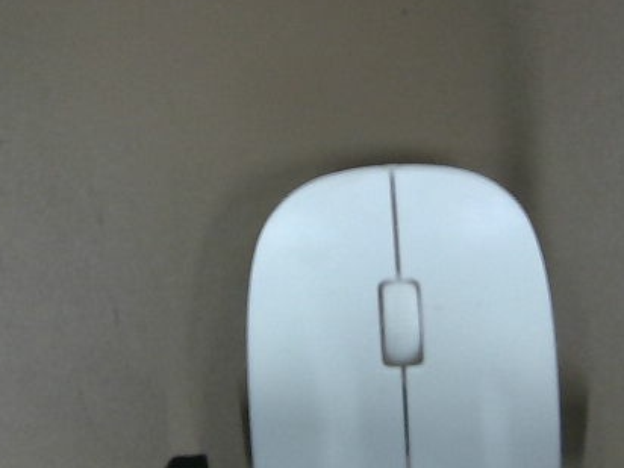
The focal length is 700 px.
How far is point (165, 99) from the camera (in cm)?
14.1
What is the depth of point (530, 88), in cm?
14.1
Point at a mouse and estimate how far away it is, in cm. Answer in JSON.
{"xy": [402, 364], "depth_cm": 12.8}
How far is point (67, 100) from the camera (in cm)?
14.0
